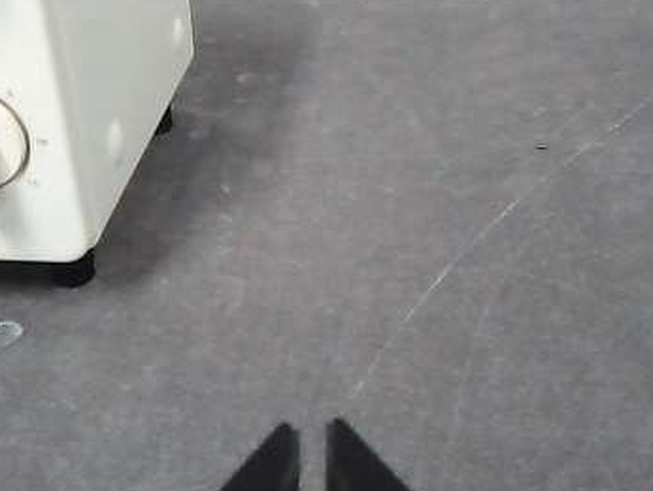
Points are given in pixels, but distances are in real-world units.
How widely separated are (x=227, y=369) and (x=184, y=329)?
2.9 cm

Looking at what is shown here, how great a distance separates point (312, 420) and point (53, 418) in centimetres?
8.7

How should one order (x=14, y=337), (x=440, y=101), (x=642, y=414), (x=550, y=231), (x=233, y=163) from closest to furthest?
(x=642, y=414) → (x=14, y=337) → (x=550, y=231) → (x=233, y=163) → (x=440, y=101)

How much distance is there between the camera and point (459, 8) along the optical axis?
0.647 meters

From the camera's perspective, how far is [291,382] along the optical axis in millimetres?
302

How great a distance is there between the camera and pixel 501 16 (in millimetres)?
630

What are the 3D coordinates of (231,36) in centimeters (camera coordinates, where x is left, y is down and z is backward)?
(6.7, -14.6, -59.3)

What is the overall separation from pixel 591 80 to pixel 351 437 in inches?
18.30

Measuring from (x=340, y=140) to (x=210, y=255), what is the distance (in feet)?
0.414

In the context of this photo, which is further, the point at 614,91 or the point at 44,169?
the point at 614,91

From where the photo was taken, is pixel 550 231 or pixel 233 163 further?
pixel 233 163

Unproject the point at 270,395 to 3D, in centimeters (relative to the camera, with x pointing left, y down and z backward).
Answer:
(1.9, 5.2, -29.7)

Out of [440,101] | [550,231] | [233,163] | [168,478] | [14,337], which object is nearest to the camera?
[168,478]

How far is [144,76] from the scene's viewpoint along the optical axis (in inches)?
14.69

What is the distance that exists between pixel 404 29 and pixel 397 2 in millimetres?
56

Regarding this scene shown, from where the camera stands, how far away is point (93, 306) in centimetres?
33.7

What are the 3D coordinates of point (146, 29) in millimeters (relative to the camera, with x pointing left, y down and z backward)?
(79, -95, -373)

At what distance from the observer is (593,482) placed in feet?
0.874

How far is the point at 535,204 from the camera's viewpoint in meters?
0.407

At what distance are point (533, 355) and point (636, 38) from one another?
358 millimetres

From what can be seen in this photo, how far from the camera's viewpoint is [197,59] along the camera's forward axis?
1.836 feet

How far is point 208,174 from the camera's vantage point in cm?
43.0

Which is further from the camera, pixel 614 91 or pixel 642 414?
pixel 614 91
